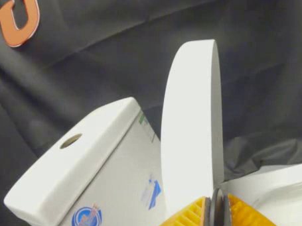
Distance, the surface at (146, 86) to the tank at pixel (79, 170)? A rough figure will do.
About 739 mm.
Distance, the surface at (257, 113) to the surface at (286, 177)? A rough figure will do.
About 632 mm.
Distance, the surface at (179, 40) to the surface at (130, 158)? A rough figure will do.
About 646 mm.
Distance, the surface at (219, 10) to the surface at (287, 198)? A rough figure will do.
About 816 mm.
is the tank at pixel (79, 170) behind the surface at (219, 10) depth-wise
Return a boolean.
False
